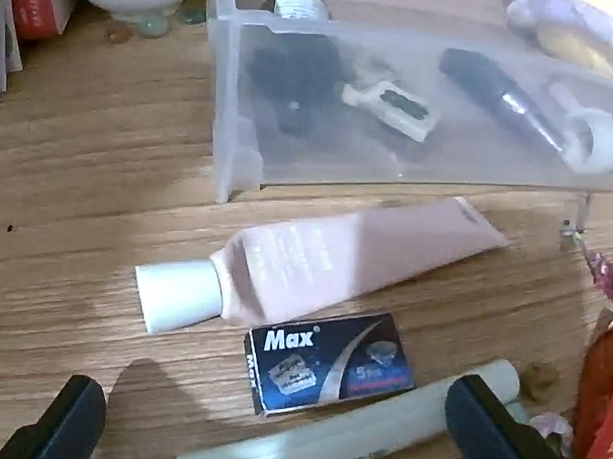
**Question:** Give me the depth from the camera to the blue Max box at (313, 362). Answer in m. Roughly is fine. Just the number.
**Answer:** 0.13

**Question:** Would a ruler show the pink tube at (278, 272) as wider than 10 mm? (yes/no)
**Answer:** Yes.

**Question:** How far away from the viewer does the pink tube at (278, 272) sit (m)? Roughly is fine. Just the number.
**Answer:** 0.14

